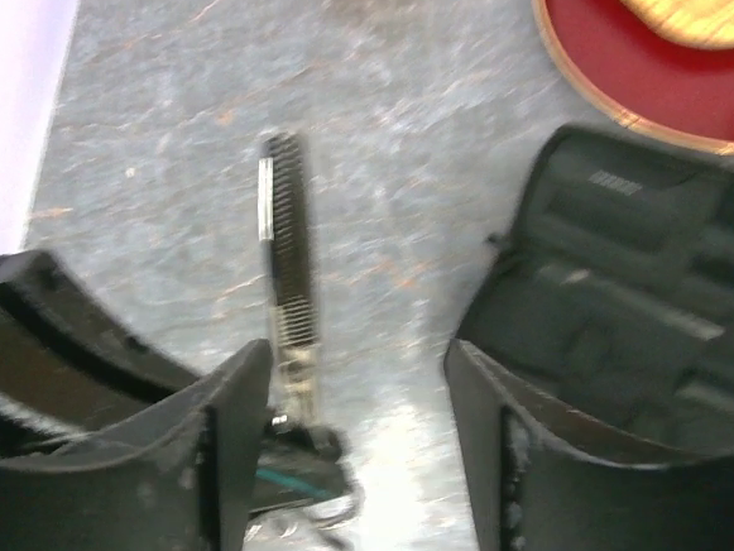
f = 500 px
Operator: I'm trying to figure out if the thin black comb near <284, 240> or the surface at <99, 489> is closer to the camera. Which?
Robot: the surface at <99, 489>
Operator: camera to the surface at <167, 329> distance pls
(in mm)
Robot: 481 millimetres
Operator: What's the z-distance of the surface at <451, 324> from the camera, in mm?
Robot: 382 millimetres
